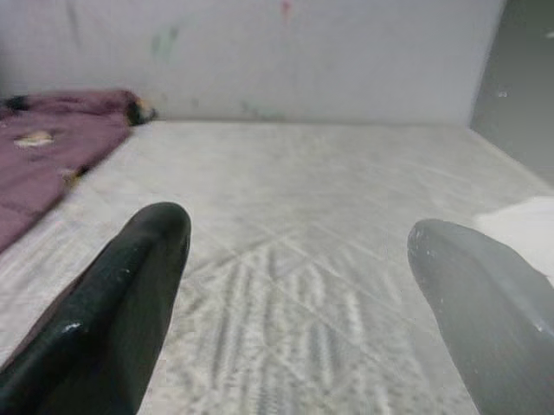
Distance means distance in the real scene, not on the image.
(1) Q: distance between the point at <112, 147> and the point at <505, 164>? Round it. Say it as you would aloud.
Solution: one hundred nineteen centimetres
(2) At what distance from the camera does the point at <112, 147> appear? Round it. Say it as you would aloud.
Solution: one hundred eight centimetres
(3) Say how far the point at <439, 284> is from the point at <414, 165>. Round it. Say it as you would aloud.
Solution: one hundred two centimetres
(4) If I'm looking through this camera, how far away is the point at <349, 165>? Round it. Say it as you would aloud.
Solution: one hundred two centimetres
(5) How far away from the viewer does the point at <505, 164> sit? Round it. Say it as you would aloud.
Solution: one hundred five centimetres
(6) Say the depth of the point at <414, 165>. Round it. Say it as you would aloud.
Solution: one hundred three centimetres
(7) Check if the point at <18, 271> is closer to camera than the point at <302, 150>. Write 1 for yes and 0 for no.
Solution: 1
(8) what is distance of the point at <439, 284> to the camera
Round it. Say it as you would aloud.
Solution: nine centimetres
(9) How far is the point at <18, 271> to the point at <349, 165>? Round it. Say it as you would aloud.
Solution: eighty-one centimetres
